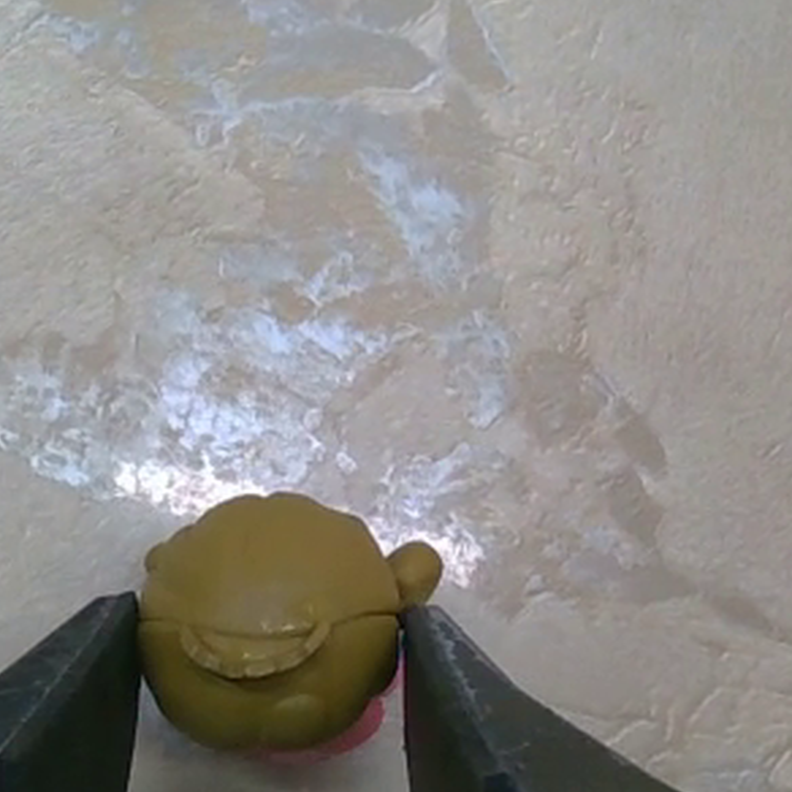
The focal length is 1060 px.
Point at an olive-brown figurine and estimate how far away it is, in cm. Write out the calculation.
Location: (275, 598)
Endpoints: (147, 578), (391, 675)
Apparent size = √((391 − 147)² + (675 − 578)²) = 263 px
True size ≈ 3.4 cm
Depth = focal length × true size / apparent size = 1060 × 3.4 / 263 = 13.7 cm
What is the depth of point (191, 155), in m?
0.191
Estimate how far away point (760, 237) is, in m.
0.212
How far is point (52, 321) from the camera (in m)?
0.181
